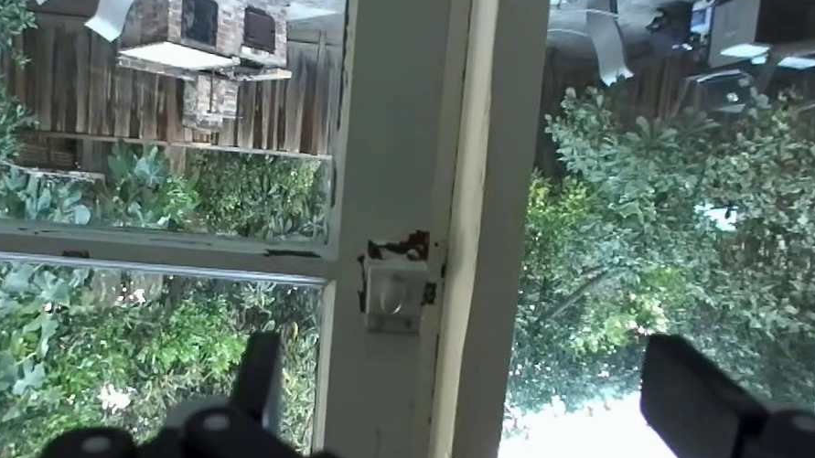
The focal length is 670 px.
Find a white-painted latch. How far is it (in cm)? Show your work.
Location: (398, 294)
Opposite edges: (397, 241), (397, 332)
Span in pixels = 332 - 241 = 91 px
Actual span ≈ 4.7 cm
Depth = focal length * actual span / span in pixels = 670 * 4.7 / 91 = 34.6 cm
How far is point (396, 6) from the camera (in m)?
0.331
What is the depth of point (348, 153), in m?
0.340
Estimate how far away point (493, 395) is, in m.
0.461
